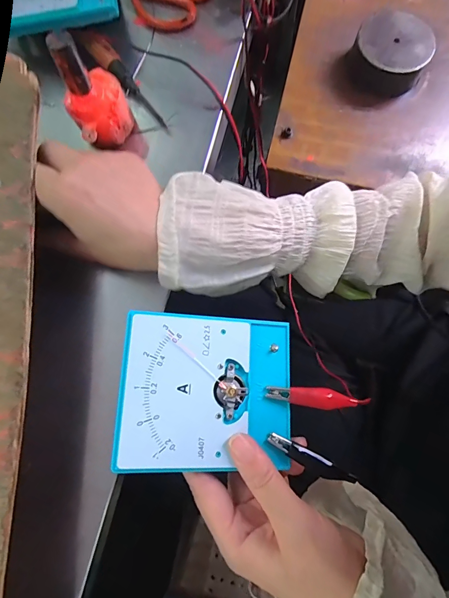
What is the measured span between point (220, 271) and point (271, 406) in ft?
0.338

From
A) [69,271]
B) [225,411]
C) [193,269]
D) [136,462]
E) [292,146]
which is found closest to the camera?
[136,462]

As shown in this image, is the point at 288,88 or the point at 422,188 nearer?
the point at 422,188

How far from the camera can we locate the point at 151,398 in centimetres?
21.2

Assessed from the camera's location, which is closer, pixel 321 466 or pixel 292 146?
pixel 321 466

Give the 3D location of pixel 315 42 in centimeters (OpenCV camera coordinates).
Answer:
(11.9, -33.8, 44.8)

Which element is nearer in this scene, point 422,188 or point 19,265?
point 19,265

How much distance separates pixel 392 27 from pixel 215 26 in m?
0.236

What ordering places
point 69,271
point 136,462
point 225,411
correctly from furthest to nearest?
point 69,271, point 225,411, point 136,462

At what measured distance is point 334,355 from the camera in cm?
43.9

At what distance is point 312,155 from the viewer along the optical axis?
0.421 meters

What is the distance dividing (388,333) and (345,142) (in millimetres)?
244

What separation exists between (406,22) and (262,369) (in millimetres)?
469

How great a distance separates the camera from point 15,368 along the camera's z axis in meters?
0.209

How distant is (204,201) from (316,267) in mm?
103

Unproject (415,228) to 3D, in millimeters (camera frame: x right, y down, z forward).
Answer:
(144, -53, 256)

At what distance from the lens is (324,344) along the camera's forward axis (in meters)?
0.444

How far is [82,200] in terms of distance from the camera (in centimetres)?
22.6

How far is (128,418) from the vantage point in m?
0.207

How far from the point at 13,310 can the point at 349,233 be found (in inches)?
9.37

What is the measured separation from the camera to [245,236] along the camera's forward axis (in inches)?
9.64

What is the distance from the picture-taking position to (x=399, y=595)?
19.1 centimetres

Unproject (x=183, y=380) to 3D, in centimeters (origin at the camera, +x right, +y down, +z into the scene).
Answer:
(-2.6, 5.3, 21.9)
